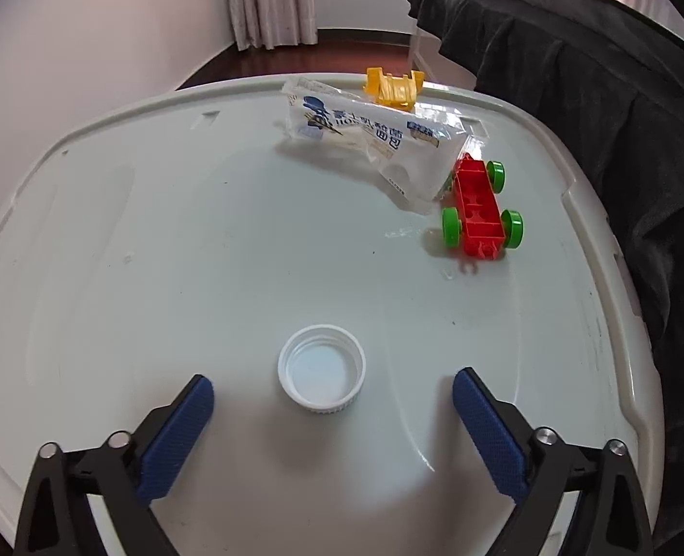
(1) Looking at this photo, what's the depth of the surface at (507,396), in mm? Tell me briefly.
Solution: About 110 millimetres.
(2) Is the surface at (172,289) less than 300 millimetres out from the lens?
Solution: yes
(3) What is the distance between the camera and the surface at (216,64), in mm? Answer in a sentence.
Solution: It's about 1163 millimetres away.
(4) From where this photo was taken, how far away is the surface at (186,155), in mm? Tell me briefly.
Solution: Close to 197 millimetres.
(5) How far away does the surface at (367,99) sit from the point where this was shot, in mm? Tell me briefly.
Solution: Roughly 230 millimetres.
